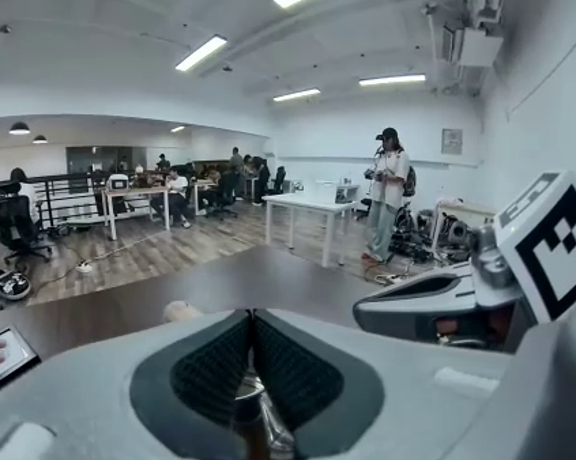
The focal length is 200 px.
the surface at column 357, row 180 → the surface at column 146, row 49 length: 18.2 ft
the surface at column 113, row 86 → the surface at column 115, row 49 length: 2.5 ft
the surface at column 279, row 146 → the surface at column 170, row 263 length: 16.3 ft
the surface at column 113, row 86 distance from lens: 8.0 ft
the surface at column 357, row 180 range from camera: 16.8 ft
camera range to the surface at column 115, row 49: 6.9 ft
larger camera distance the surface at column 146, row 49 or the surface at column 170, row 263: The surface at column 146, row 49
